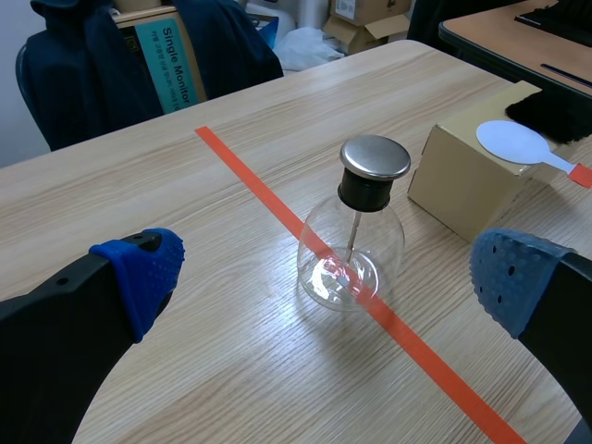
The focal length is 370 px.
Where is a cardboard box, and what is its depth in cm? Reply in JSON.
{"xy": [361, 13], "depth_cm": 193.4}
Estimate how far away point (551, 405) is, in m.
0.292
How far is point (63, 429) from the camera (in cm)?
7.1
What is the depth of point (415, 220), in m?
0.423
